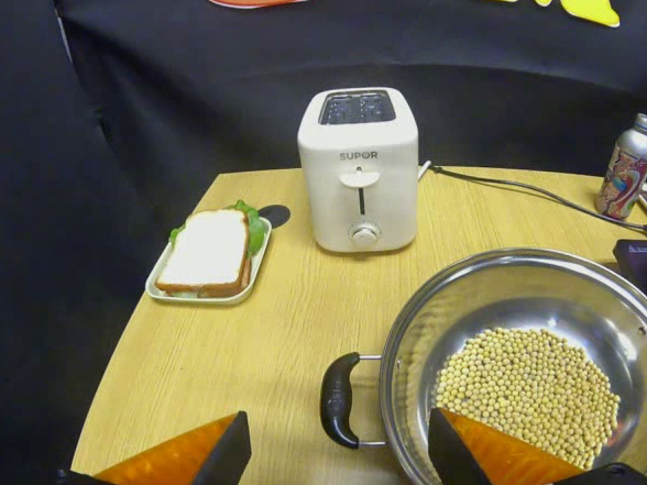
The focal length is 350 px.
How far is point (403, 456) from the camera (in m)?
0.18
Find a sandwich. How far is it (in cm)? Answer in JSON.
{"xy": [218, 241], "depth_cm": 38.1}
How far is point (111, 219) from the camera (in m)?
0.59
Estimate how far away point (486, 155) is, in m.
0.59
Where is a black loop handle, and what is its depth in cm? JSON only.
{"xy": [335, 397], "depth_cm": 21.2}
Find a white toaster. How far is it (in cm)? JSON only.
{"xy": [360, 125], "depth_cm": 31.4}
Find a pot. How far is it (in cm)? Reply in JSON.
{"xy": [516, 287], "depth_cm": 28.9}
